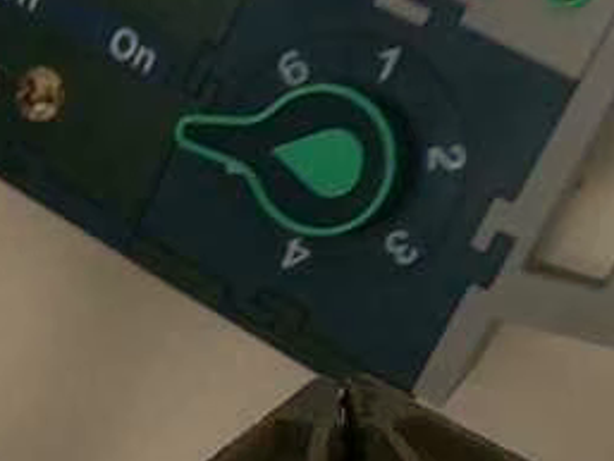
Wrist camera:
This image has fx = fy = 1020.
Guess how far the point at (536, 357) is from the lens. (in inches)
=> about 14.5 inches
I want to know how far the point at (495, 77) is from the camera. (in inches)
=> about 11.1 inches
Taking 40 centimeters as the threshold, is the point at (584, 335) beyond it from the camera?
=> nope
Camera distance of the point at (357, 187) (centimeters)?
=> about 27.5 centimeters
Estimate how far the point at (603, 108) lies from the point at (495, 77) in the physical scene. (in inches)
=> about 1.2 inches
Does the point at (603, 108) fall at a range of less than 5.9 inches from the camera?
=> nope
